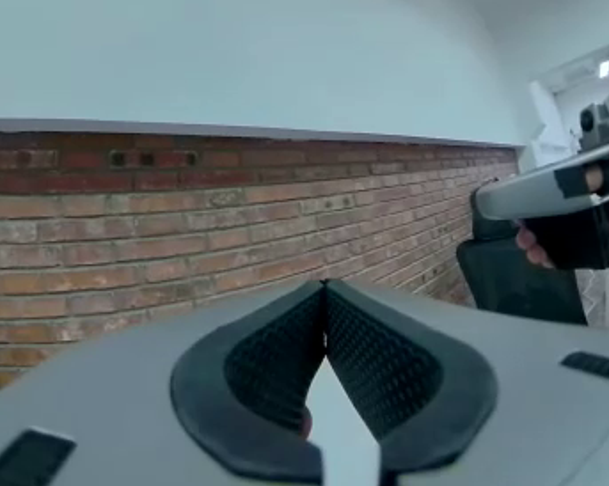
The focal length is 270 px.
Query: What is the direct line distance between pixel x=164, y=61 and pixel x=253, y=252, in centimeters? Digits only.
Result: 54.9
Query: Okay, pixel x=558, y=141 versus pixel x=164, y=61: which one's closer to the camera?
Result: pixel x=164, y=61
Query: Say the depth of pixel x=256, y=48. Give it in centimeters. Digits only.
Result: 60.2
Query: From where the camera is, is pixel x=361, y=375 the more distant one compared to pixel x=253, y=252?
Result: no
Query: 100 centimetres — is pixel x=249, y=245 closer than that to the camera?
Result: yes
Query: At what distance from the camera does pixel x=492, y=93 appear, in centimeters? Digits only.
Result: 162.1
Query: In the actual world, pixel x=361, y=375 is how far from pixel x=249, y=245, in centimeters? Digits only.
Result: 68.8
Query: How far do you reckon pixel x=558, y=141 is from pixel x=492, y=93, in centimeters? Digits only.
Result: 412.0
